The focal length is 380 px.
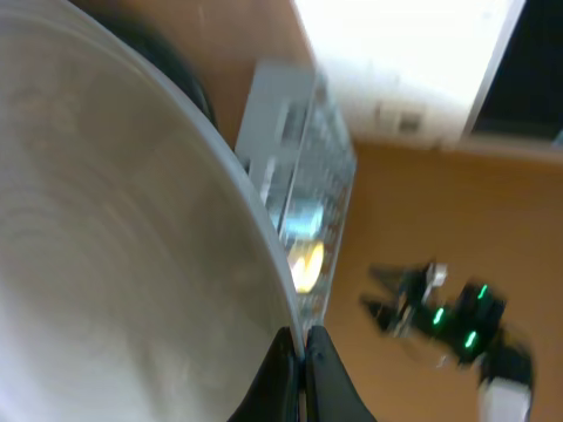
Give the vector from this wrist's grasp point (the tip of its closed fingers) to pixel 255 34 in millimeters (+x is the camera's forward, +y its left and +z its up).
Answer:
(475, 44, 297)

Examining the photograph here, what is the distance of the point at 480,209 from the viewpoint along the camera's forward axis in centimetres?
103.5

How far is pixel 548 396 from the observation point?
90.5 centimetres

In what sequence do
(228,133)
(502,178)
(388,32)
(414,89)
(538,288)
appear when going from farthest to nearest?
(502,178) → (538,288) → (414,89) → (388,32) → (228,133)

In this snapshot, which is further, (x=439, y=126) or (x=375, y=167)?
(x=375, y=167)

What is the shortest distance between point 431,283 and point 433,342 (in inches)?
4.03

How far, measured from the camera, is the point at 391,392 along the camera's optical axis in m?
0.995

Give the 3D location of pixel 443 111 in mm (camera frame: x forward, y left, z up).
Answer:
(913, -401, 244)

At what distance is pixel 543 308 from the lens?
0.950 meters

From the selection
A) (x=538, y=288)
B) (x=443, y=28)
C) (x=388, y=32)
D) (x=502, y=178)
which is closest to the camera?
(x=443, y=28)

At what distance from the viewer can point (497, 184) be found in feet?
3.385

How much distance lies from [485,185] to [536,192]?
0.442 ft

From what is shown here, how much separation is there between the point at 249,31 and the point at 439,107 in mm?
547

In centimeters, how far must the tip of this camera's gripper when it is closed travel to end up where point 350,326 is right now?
102.5

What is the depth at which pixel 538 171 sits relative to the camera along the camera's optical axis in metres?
1.007

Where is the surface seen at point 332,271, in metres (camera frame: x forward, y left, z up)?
(1.037, -0.141, -0.165)

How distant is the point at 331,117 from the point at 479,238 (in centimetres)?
60.5

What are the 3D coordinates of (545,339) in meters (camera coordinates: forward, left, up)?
(0.934, -0.685, -0.333)

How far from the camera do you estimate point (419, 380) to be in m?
0.984

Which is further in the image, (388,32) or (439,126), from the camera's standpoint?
(439,126)

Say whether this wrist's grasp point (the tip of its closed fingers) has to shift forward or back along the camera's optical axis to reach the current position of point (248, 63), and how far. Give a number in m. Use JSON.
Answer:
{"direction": "forward", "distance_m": 0.473}

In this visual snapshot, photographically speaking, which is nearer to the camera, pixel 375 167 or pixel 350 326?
pixel 350 326

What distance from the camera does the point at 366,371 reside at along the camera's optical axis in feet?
3.356

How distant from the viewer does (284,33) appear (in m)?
0.666

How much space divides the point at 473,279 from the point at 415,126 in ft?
1.472

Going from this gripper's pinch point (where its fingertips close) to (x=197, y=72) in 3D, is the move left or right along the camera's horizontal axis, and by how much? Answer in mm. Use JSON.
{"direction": "left", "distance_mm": 104}

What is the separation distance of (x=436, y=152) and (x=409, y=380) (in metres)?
0.643
